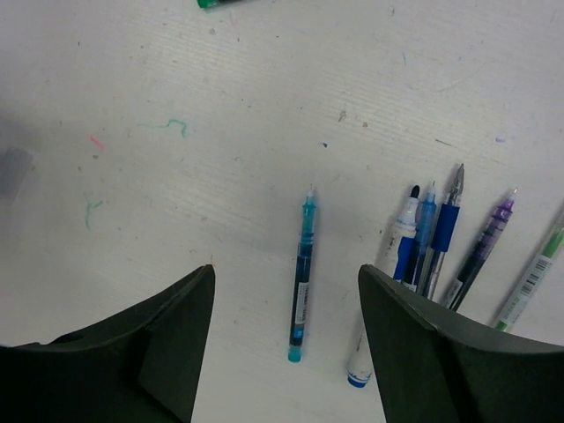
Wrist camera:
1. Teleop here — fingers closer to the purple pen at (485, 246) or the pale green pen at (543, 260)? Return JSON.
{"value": "purple pen"}
